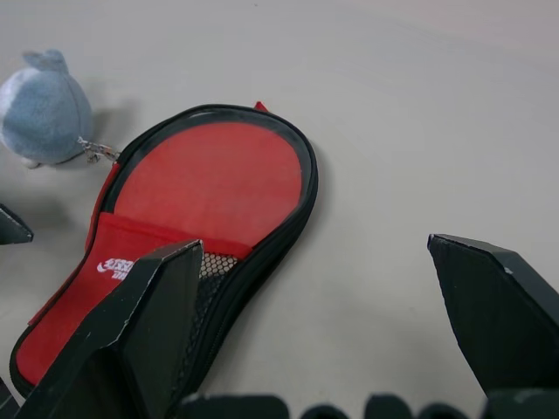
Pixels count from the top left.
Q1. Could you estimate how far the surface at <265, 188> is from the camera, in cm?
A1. The surface at <265, 188> sits about 27.6 centimetres away.

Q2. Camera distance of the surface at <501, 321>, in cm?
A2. About 7.0 centimetres from the camera.

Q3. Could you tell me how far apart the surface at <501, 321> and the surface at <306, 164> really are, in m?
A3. It's about 0.223 metres.

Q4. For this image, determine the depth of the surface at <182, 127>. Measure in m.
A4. I'd say 0.321 metres.

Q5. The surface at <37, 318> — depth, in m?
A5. I'd estimate 0.223 metres.

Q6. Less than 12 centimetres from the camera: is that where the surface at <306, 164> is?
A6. Nope.

